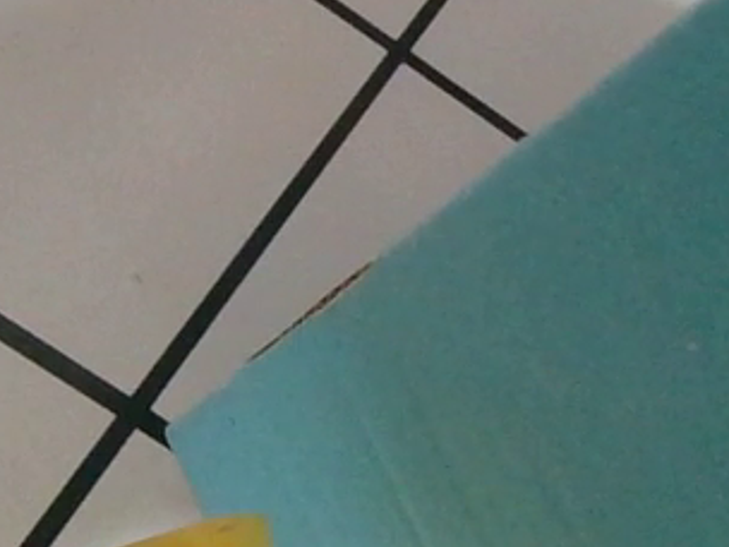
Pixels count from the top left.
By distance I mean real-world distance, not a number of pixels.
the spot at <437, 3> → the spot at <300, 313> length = 8.7 cm
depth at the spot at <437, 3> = 22.5 cm
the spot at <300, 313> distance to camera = 18.6 cm
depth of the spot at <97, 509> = 16.3 cm
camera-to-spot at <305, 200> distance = 19.5 cm
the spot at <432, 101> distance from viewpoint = 21.3 cm
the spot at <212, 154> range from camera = 19.2 cm
